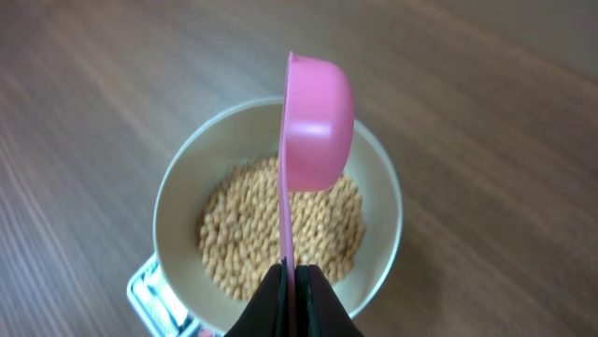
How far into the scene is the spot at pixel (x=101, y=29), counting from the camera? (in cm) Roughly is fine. 45 cm
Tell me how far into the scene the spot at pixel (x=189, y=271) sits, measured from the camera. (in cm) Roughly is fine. 22 cm
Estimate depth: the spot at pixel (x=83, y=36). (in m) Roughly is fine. 0.45 m
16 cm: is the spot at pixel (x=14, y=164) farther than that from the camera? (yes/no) Yes
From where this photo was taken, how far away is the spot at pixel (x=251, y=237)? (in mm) 245 mm
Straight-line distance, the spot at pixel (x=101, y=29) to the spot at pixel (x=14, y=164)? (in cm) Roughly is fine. 22 cm
